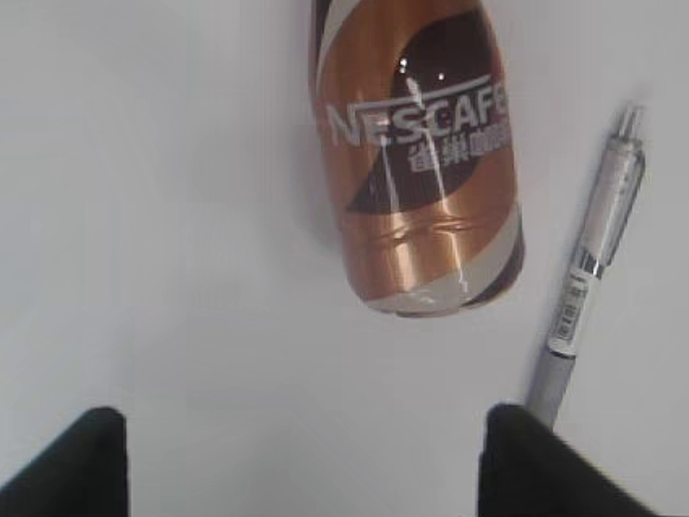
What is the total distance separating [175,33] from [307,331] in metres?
0.115

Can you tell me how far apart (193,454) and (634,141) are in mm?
198

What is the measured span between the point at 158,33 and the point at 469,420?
0.188 m

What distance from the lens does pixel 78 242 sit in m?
0.267

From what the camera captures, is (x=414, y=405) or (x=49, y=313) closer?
(x=49, y=313)

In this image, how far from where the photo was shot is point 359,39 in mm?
219

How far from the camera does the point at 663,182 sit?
0.302 metres

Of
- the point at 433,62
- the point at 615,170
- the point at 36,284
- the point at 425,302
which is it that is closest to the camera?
the point at 433,62

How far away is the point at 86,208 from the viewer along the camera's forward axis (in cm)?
26.3

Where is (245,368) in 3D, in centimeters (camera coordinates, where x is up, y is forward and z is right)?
(-4.1, 29.5, -3.7)

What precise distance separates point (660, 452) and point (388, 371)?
0.416ft

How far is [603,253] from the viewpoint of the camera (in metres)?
0.298

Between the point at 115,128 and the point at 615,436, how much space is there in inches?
9.17

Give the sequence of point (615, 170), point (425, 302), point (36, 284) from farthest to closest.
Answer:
point (615, 170) → point (36, 284) → point (425, 302)

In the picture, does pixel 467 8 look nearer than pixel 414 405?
Yes

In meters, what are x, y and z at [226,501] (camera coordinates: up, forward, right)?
(-0.096, 0.314, -0.047)

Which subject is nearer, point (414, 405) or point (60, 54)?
point (60, 54)

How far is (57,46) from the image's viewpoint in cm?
24.6

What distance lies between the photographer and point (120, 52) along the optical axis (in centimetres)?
25.1

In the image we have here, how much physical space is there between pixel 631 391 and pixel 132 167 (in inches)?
8.48

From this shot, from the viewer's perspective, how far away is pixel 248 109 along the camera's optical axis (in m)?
0.264

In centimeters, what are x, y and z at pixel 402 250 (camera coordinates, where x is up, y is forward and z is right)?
(0.2, 23.5, 1.7)

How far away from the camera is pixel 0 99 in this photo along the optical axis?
0.813ft
